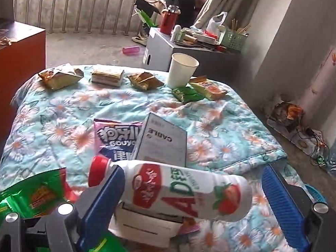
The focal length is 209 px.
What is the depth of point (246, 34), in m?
1.390
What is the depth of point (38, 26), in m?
1.608
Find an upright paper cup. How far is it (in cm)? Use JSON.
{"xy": [181, 69], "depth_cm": 51.0}
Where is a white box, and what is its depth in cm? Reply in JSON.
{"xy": [144, 228], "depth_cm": 23.0}
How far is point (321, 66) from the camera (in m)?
1.399
